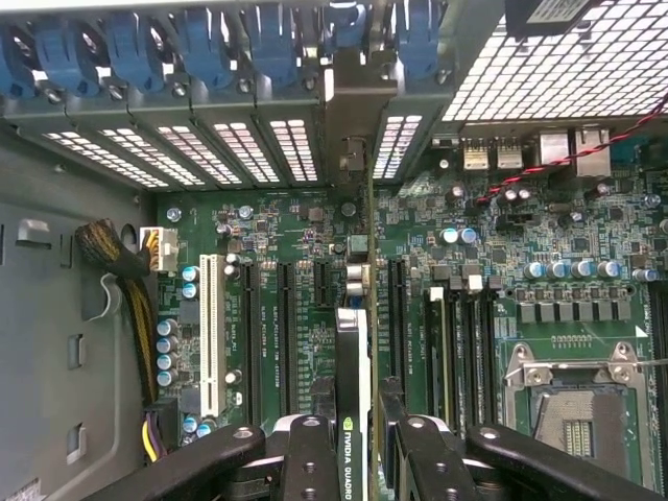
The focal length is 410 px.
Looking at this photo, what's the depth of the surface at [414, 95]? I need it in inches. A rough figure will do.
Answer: 5
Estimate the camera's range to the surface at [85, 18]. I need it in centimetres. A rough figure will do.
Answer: 11
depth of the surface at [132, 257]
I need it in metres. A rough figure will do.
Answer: 0.18
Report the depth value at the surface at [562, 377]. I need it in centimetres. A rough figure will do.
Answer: 22
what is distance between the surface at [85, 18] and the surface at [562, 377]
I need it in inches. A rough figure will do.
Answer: 10
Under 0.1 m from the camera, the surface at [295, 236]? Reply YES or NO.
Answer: NO
